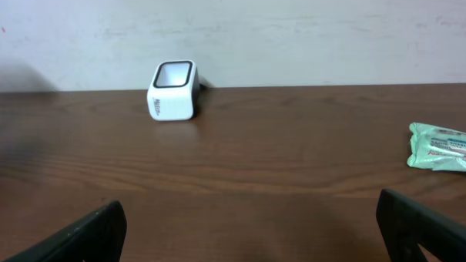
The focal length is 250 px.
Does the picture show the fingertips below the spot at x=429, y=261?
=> No.
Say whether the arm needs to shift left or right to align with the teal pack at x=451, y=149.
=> Right for the teal pack at x=451, y=149.
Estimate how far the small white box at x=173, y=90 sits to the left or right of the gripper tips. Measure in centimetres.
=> Just about 13.3 centimetres to the left.
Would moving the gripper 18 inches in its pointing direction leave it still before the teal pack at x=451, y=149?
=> No.
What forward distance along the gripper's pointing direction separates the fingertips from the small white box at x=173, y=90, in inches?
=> 14.8 inches forward.
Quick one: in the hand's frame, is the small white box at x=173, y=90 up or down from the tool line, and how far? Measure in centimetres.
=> Go 6.1 centimetres down.
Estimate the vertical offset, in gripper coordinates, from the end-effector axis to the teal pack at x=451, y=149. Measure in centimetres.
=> Move the gripper 8.9 centimetres down.
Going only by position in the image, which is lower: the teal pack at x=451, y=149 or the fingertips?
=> The fingertips are lower in the image.
